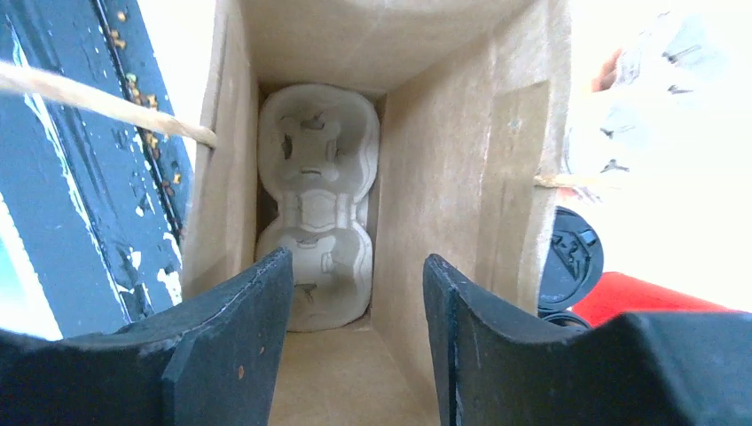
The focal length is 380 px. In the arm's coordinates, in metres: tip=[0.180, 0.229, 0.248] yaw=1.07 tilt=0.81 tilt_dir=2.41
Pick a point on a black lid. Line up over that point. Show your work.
Black lid: at (573, 270)
Spot straight below the gripper: (315, 212)
Gap right in the picture ≈ 0.202 m
Gap up in the picture ≈ -0.047 m
Picture right, in the arm's axes = (cos(yaw), sin(yaw)) = (cos(1.07), sin(1.07)) = (0.480, 0.877)
Picture up, in the arm's axes = (-sin(yaw), cos(yaw)) = (-0.877, 0.480)
Move = gap right · picture right + gap up · picture up = 0.202 · (0.480, 0.877) + (-0.047) · (-0.877, 0.480) = (0.138, 0.155) m
Target = tip + move = (0.180, 0.229) + (0.138, 0.155) = (0.318, 0.384) m
Distance to move = √(0.138² + 0.155²) = 0.208 m
Lined up before the move (within 0.02 m)? 0.208 ≥ 0.02, so no
